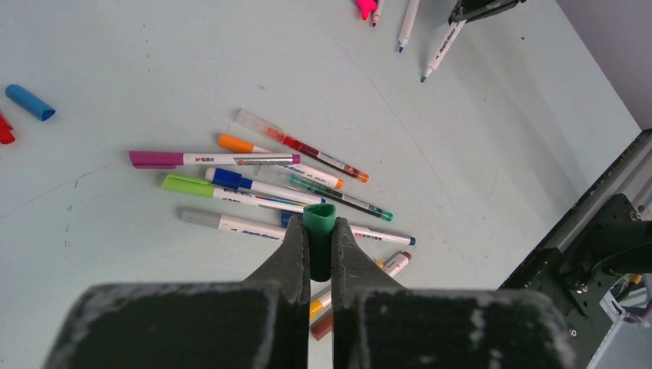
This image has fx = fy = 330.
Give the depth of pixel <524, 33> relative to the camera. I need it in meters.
0.507 m.
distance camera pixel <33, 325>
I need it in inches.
8.9 in.
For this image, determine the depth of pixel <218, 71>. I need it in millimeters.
319 mm.
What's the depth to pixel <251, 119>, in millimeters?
311 mm.
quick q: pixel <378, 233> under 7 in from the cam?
No.
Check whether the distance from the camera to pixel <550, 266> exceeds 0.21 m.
Yes.
